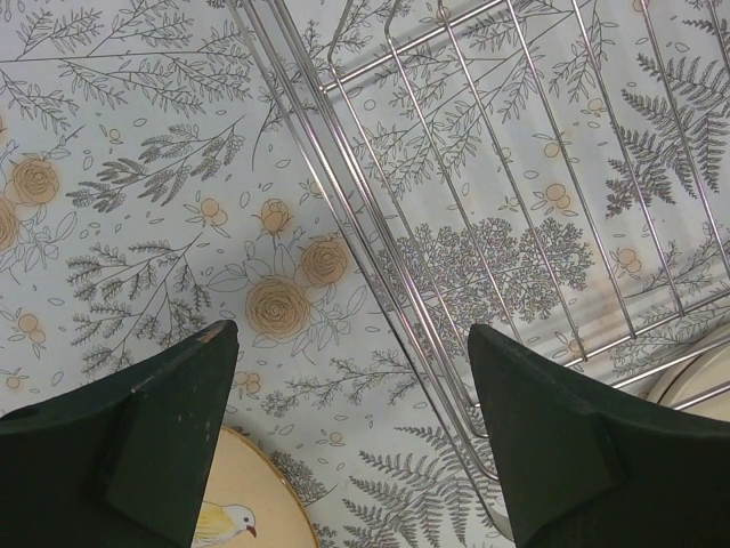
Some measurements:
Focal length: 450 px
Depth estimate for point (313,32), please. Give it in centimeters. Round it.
Close to 24 cm.
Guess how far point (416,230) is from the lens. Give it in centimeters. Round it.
It's about 26 cm away.
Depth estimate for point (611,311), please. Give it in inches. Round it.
Estimated at 11 in.
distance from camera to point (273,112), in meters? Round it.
Maybe 0.25 m.
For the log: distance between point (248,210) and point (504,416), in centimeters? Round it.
Roughly 19 cm.
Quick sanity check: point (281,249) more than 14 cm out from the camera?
yes
